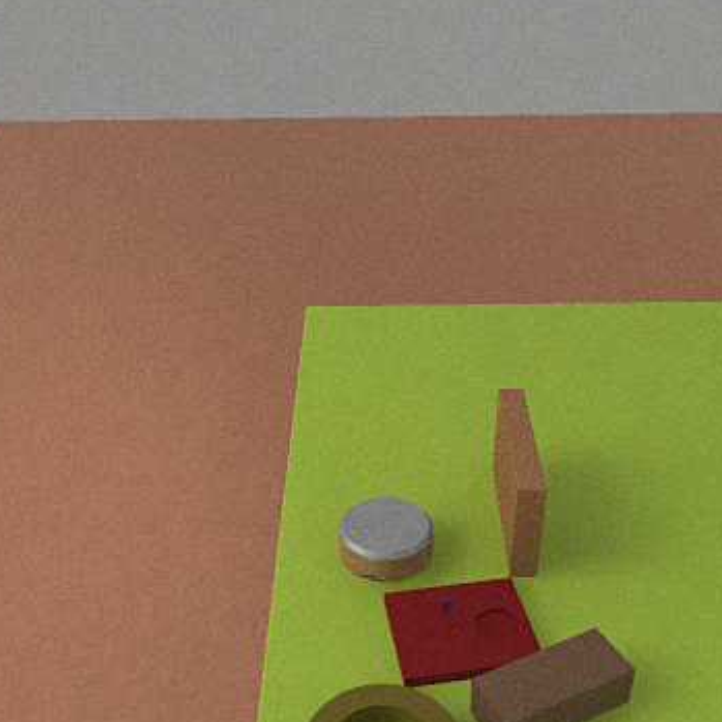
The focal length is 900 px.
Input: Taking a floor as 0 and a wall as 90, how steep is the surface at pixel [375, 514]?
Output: 0 deg
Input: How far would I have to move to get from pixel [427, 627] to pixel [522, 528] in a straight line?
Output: 12 cm
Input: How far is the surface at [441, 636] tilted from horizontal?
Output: 0 deg
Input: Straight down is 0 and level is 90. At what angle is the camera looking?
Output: 60 deg
